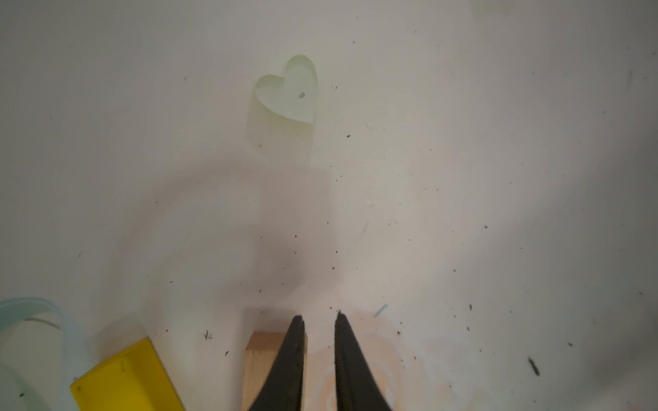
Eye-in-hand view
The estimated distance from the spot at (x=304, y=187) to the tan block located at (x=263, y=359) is 82 millimetres.
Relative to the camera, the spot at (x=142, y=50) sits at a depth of 120 millimetres.
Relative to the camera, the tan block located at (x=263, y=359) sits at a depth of 112 millimetres.
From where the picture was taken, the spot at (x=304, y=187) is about 122 millimetres away.
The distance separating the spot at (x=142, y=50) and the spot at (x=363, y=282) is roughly 163 millimetres.
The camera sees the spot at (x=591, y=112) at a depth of 121 millimetres.
